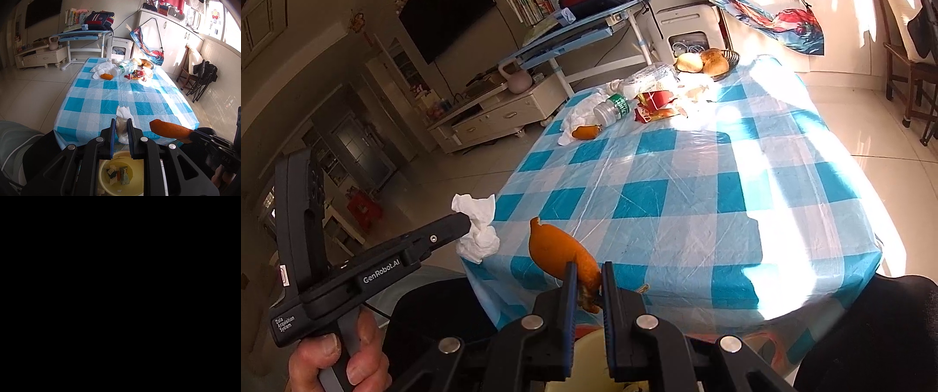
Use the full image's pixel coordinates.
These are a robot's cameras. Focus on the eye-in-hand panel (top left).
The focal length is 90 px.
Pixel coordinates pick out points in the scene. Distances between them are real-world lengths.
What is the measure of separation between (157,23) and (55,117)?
1.60 meters

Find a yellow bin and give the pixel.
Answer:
(104,177)

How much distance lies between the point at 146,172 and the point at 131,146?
0.096 ft

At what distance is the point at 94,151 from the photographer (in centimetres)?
6.1

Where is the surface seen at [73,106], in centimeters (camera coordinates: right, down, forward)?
(-13.6, 2.7, 25.0)

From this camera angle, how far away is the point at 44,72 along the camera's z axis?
1.11 metres

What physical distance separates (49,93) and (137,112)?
1011 millimetres

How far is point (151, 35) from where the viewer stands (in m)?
1.02

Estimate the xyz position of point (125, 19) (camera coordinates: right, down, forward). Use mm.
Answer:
(91, -1196, 1050)

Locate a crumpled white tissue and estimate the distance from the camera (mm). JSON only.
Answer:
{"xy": [122, 115], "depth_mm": 120}

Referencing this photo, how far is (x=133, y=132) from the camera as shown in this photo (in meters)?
0.09

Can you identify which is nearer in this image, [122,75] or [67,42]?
[122,75]

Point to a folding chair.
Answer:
(202, 80)

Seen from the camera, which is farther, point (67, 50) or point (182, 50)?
point (67, 50)

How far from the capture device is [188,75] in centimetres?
108.2

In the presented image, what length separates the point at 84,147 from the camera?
0.235ft

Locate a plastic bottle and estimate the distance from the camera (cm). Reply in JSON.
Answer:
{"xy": [126, 67], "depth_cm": 39.9}

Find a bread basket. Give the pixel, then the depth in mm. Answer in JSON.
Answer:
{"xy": [145, 63], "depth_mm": 522}

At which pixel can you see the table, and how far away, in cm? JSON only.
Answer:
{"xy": [135, 93], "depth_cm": 33.7}

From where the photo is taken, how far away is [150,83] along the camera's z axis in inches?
16.07

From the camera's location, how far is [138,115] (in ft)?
0.86

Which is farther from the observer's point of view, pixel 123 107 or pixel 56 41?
pixel 56 41

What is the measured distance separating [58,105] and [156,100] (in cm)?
82.6
